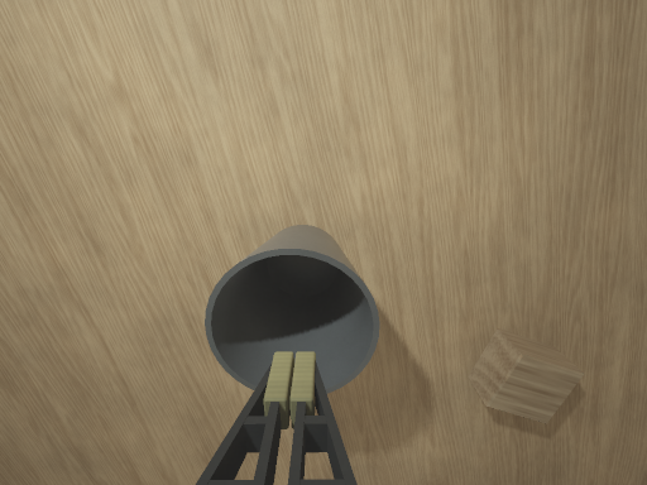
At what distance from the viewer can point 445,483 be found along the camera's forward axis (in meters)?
0.30

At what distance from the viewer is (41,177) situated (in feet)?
0.69

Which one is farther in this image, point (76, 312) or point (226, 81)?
point (76, 312)

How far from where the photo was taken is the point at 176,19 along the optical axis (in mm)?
182

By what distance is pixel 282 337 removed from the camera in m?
0.19

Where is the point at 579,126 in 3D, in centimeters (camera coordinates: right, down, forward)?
(16.6, -7.5, 20.1)

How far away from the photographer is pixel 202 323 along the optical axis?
0.25m

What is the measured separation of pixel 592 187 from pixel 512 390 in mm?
154

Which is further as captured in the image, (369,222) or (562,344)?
(562,344)

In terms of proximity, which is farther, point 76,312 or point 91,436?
point 91,436

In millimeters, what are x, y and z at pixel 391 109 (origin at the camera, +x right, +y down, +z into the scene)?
(43, -85, 197)

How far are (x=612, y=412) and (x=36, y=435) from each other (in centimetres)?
52.1

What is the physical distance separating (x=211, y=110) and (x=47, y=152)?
0.12m

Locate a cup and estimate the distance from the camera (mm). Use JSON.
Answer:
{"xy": [293, 310], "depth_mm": 220}

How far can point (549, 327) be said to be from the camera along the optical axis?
0.25 m

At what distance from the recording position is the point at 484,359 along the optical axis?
25.0cm

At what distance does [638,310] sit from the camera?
24.3 centimetres

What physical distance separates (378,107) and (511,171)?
0.329 ft
